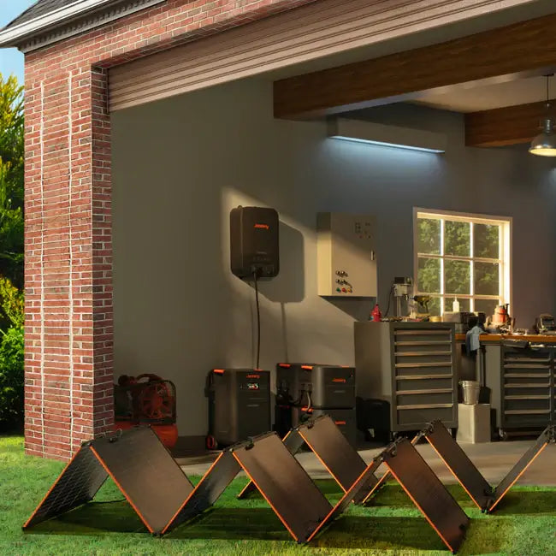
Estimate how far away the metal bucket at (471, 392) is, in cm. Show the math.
Edges: (470, 380), (470, 405)
Real span ≈ 23.3 cm
Span in the image = 405 - 380 = 25 px
Focal length ≈ 980 px
Depth = focal length × real span / span in the image = 980 × 23.3 / 25 = 913.4 cm
